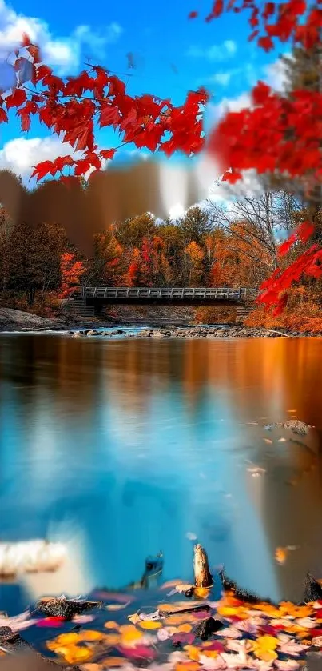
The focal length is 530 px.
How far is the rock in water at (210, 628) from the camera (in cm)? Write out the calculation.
Endpoints: (195, 637), (218, 619)
True size ≈ 12.4 cm
Size in the image = √((218 − 195)² + (637 − 619)²) = 29 px
Distance = focal length × true size / size in the image = 530 × 12.4 / 29 = 226.6 cm
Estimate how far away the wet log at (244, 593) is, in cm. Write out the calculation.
Endpoints: (219, 571), (271, 604)
True size ≈ 31.0 cm
Size in the image = √((271 − 219)² + (604 − 571)²) = 62 px
Distance = focal length × true size / size in the image = 530 × 31.0 / 62 = 265.0 cm
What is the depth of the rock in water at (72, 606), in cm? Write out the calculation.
Endpoints: (39, 600), (98, 607)
True size ≈ 28.0 cm
Size in the image = √((98 − 39)² + (607 − 600)²) = 59 px
Distance = focal length × true size / size in the image = 530 × 28.0 / 59 = 251.5 cm
